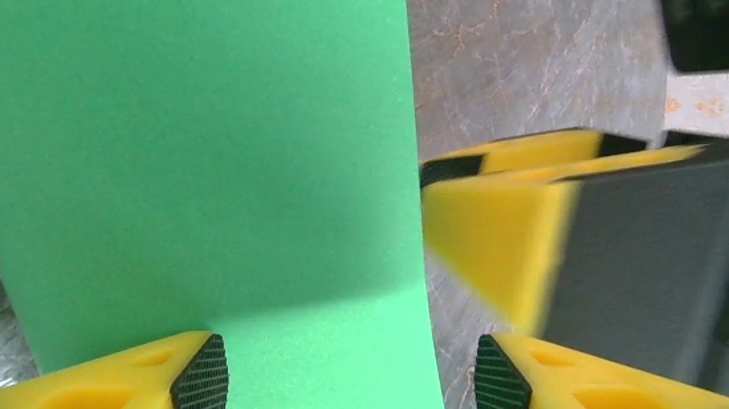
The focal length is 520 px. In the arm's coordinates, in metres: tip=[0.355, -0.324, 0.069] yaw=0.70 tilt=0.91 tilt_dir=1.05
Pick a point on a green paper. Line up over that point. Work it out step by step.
Green paper: at (191, 81)
Spot straight below the gripper: (307, 335)
Gap right in the image ~ -0.017 m
Gap up in the image ~ 0.050 m
Image right, in the arm's axes = (cos(yaw), sin(yaw)) = (cos(0.70), sin(0.70)) = (0.765, 0.644)
Image up, in the arm's axes = (-sin(yaw), cos(yaw)) = (-0.644, 0.765)
Move = gap right * image right + gap up * image up = -0.017 * (0.765, 0.644) + 0.050 * (-0.644, 0.765) = (-0.045, 0.027) m
New position = tip + move = (0.355, -0.324) + (-0.045, 0.027) = (0.310, -0.297) m
Distance to move = sqrt((-0.045)**2 + 0.027**2) = 0.052 m
Lined up already (within 0.02 m)? 0.052 >= 0.02, so no
